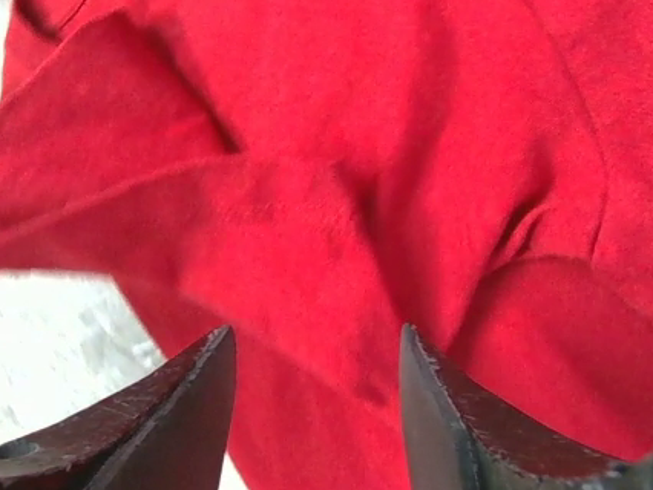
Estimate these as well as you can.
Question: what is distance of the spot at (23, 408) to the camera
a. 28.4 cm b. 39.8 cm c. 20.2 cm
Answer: b

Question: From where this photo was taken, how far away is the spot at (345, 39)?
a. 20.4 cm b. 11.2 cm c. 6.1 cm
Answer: a

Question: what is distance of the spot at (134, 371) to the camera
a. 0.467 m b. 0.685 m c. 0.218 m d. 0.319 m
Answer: d

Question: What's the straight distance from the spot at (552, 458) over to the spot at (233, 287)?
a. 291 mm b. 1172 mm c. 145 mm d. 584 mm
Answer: c

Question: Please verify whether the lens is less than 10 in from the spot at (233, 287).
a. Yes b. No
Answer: a

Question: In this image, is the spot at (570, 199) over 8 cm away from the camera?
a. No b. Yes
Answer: b

